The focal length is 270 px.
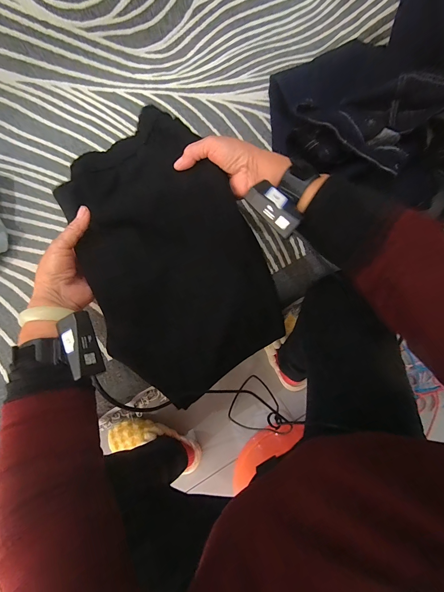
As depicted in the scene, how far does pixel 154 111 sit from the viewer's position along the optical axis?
0.405 m

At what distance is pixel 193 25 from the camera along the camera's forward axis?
538 mm

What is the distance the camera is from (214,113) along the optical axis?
515 mm

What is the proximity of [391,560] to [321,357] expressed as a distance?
1.045ft

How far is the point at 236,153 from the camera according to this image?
348 mm

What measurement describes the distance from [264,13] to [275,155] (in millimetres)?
460

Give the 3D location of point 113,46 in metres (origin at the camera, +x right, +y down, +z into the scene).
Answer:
(-0.200, -0.461, 0.506)

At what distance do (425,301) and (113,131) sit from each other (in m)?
0.553

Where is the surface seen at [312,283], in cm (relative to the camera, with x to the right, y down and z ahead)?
(15.1, -2.1, 45.5)

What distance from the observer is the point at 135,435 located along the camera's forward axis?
27.62 inches

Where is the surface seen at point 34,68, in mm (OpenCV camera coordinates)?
(-331, -402, 484)

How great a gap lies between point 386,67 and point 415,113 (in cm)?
11.3

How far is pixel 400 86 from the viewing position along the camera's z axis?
43.1 centimetres

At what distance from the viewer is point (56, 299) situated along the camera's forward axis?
1.085ft

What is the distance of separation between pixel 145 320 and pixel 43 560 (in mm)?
264

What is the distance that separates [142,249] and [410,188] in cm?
44.8

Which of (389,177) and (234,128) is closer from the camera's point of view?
(389,177)

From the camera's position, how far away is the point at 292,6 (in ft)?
1.808

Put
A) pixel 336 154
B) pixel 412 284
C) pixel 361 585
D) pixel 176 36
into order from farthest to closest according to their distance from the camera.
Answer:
1. pixel 176 36
2. pixel 336 154
3. pixel 412 284
4. pixel 361 585

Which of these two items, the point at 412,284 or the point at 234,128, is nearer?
the point at 412,284

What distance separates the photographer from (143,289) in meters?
0.414

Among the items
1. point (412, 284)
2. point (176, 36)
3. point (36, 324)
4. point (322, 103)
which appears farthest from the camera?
point (176, 36)

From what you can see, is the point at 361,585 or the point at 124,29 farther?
the point at 124,29
